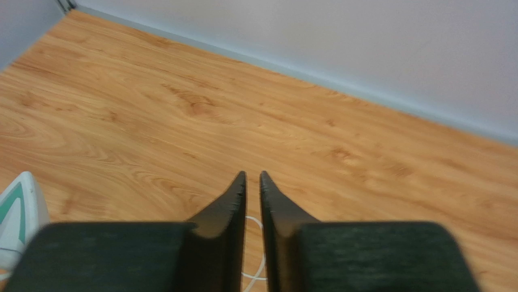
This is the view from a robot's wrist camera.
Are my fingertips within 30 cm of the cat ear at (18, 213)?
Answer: yes
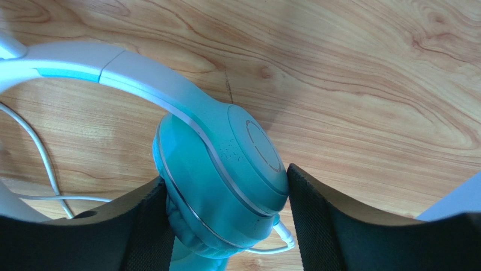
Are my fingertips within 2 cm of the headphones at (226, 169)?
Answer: no
